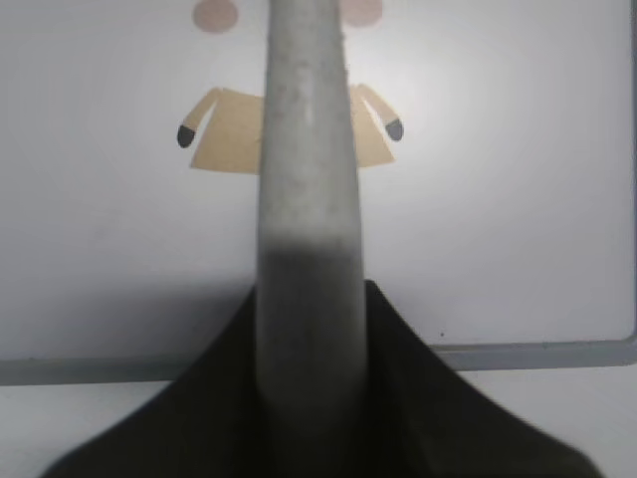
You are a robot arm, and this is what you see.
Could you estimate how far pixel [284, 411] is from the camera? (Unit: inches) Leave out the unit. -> 3.1
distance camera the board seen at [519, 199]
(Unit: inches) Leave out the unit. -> 5.7
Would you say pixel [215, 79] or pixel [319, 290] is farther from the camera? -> pixel [215, 79]
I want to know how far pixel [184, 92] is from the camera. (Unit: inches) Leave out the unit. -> 5.8
